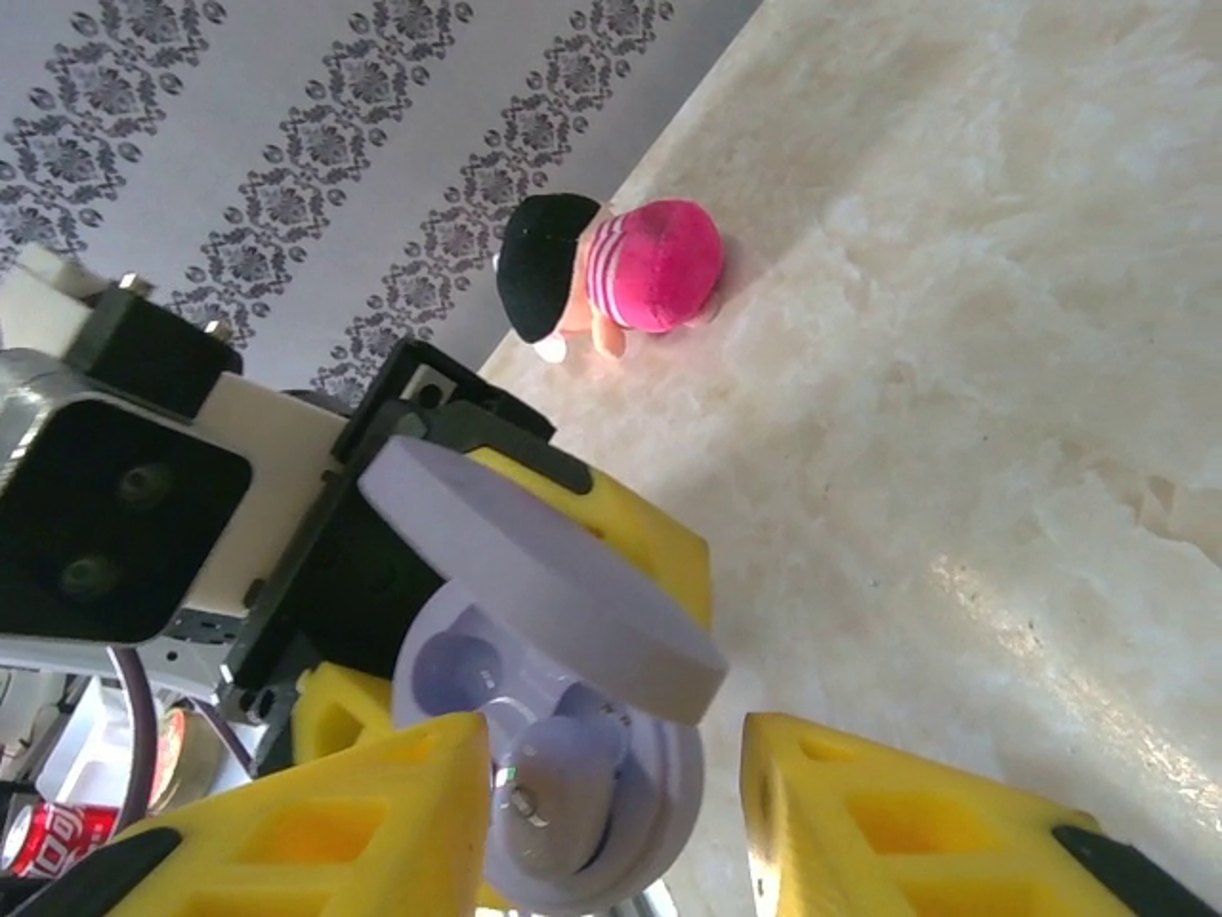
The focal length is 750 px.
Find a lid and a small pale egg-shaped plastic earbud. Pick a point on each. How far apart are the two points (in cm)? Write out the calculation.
Lid: at (531, 568), depth ≈ 8.0 cm
Small pale egg-shaped plastic earbud: at (554, 791), depth ≈ 9.9 cm
Difference in the image plane ≈ 3.2 cm
Depth difference = 9.9 − 8.0 = 1.9 cm
Distance = √(difference in the image plane² + depth difference²) = √(3.2² + 1.9²) = 3.7 cm
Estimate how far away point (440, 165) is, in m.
0.643
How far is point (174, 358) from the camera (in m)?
0.135
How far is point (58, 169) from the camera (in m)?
0.538
